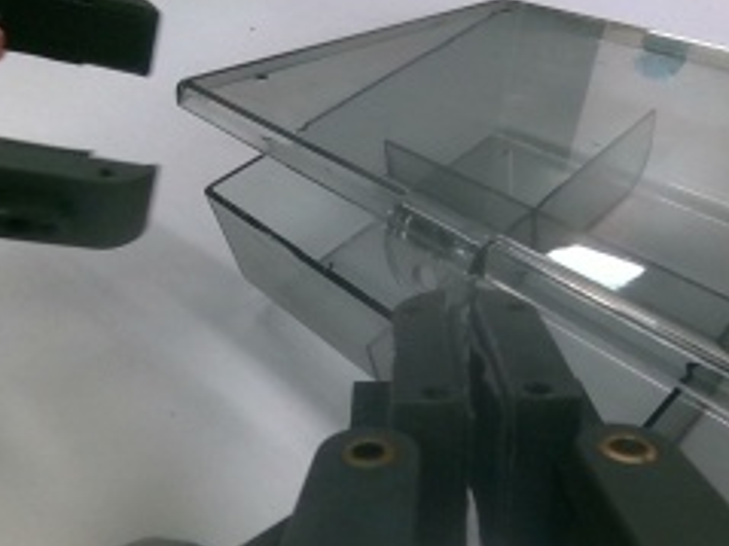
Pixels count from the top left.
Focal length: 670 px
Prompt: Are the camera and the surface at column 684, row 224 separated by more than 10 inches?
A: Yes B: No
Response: B

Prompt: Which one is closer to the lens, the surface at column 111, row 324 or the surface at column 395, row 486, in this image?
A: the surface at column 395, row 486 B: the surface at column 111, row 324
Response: A

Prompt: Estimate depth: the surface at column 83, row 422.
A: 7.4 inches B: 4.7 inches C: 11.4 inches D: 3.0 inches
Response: A

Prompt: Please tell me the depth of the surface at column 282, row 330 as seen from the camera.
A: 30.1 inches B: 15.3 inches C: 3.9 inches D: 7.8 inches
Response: D

